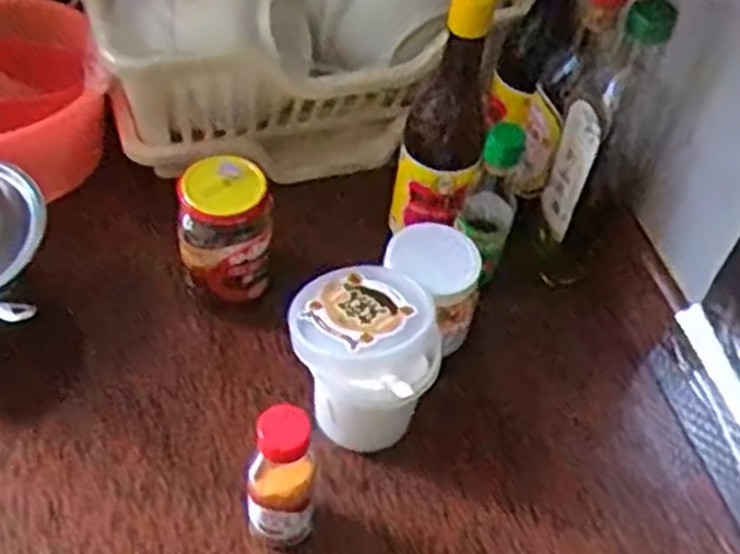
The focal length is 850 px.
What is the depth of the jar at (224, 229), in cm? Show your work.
Edge pixels: (226, 154), (226, 301)
Physical size ≈ 11.9 cm
Size in pixels = 301 - 154 = 147 px
Distance from the camera = focal length * physical size / size in pixels = 850 * 11.9 / 147 = 68.8 cm
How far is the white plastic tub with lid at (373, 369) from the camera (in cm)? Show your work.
Edge pixels: (364, 264), (364, 452)
Physical size ≈ 14.3 cm
Size in pixels = 452 - 264 = 188 px
Distance from the camera = focal length * physical size / size in pixels = 850 * 14.3 / 188 = 64.7 cm
